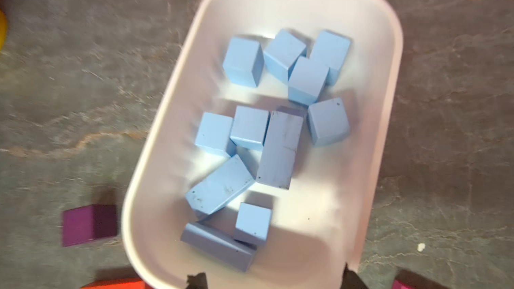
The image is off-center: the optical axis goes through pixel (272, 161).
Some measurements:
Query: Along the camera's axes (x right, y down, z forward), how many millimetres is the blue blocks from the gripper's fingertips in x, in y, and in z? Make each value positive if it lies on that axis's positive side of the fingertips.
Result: -20, -76, 106
